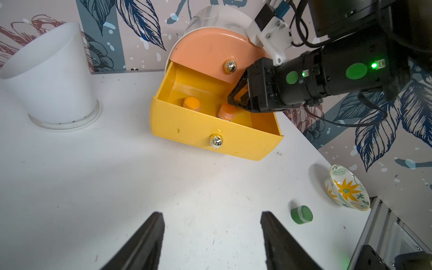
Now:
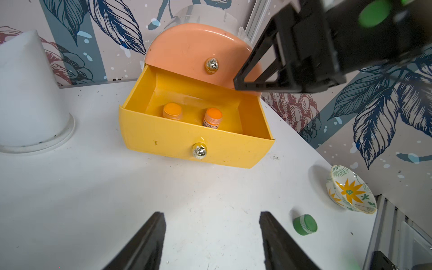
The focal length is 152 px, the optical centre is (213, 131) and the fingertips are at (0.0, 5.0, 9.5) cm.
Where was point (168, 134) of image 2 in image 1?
[190, 124]
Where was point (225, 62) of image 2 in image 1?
[242, 65]
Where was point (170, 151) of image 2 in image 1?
[190, 139]
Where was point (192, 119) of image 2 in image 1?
[209, 112]
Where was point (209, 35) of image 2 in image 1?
[230, 39]
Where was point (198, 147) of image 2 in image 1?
[215, 138]
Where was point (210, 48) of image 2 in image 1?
[230, 51]
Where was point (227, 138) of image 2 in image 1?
[241, 131]
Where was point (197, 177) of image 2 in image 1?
[206, 165]
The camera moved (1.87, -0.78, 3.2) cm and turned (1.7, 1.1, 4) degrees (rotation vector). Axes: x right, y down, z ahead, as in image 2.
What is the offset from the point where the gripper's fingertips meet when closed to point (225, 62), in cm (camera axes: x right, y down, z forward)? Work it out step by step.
Same point in image 1: (242, 65)
Lens distortion: small
Corrected for the turn = (242, 65) rotated by (-1.7, -1.1, -4) degrees = (234, 69)
Shift in x = 234 − 225 = 9 px, too small to triangulate
Estimated depth ≈ 24.2 cm
Right of the camera ≈ 2.0 cm
Down from the camera ≈ -10.3 cm
From the fingertips = (right, down, depth) − fingertips = (2.0, -10.3, 24.2) − (0.0, 5.0, 9.5) = (2.0, -15.3, 14.7) cm
Between the fingers? no
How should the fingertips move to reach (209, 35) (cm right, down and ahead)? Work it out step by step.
Same point in image 1: (230, 39)
Lens distortion: small, but non-square pixels can throw off triangulation
Estimated depth ≈ 21.8 cm
Right of the camera ≈ -0.5 cm
Down from the camera ≈ -12.9 cm
From the fingertips = (right, down, depth) − fingertips = (-0.5, -12.9, 21.8) − (0.0, 5.0, 9.5) = (-0.5, -17.9, 12.3) cm
Between the fingers? no
